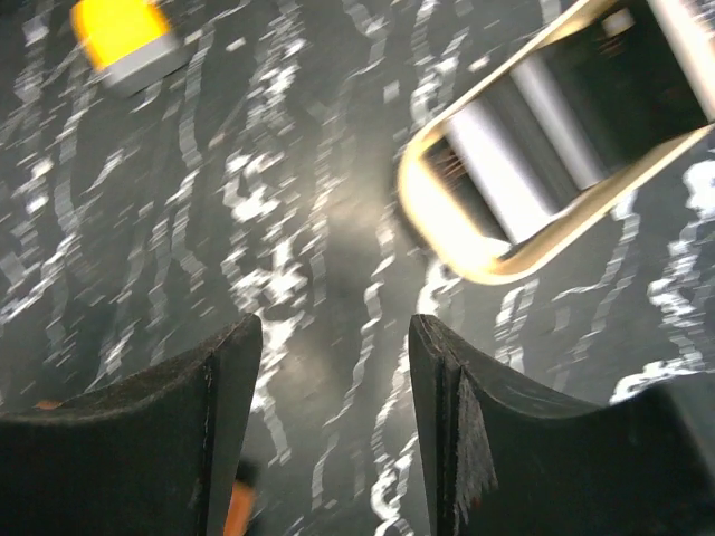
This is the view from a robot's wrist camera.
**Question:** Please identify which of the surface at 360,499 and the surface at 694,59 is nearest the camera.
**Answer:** surface at 694,59

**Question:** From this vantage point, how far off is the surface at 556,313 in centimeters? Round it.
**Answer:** 30

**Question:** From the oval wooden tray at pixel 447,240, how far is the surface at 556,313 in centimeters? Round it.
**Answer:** 10

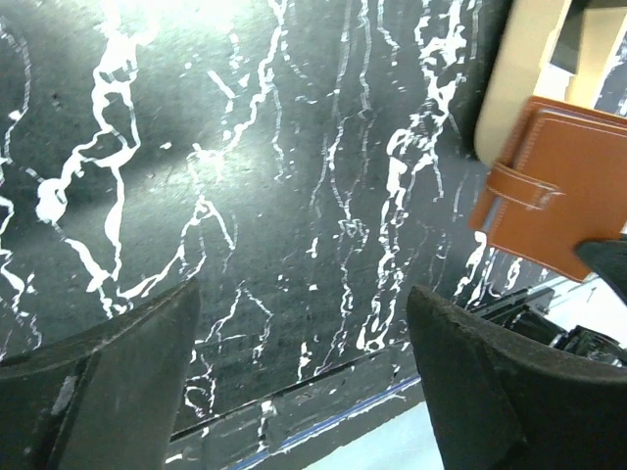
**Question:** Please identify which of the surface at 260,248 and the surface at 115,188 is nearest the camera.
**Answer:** surface at 115,188

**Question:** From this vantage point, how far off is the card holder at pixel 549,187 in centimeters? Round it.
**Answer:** 24

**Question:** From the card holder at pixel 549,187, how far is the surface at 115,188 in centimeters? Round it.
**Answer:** 26

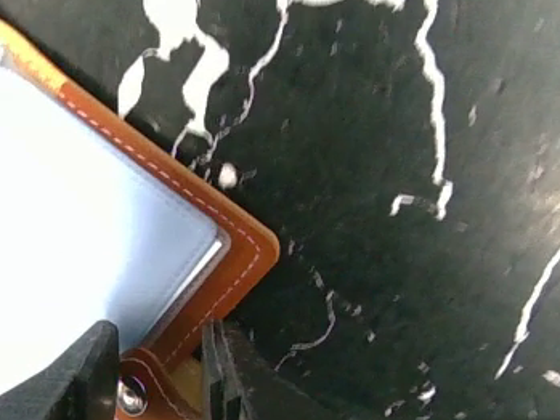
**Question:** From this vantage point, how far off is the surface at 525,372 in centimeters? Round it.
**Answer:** 14

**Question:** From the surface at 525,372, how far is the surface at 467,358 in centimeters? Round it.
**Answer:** 1

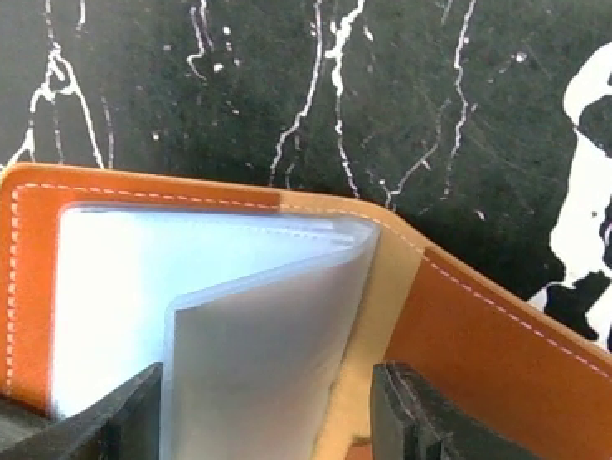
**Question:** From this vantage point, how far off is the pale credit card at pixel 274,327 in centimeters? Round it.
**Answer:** 14

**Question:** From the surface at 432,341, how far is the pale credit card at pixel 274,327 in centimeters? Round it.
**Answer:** 4

